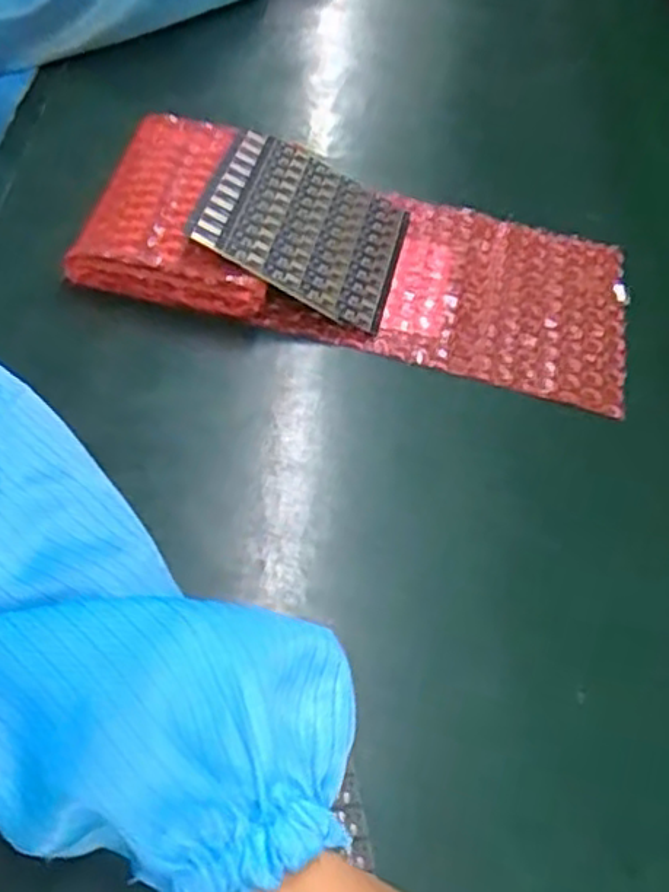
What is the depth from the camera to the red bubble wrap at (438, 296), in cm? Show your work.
Edges: (100, 193), (626, 324)
Physical size parallel to the image plane ≈ 27.7 cm
Apparent size = √((626 − 100)² + (324 − 193)²) = 542 px
Focal length ≈ 850 px
Distance = focal length × physical size / apparent size = 850 × 27.7 / 542 = 43.4 cm
